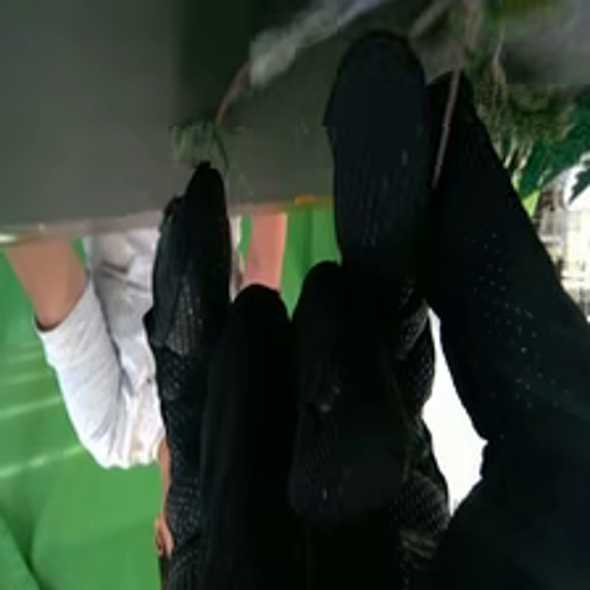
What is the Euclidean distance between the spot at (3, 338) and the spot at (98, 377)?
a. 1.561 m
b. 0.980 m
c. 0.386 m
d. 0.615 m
d.
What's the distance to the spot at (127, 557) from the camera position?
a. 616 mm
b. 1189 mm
b.
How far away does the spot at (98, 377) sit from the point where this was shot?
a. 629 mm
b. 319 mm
a.
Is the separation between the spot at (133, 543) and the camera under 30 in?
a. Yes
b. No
b.
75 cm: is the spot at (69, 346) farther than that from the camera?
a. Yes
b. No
b.
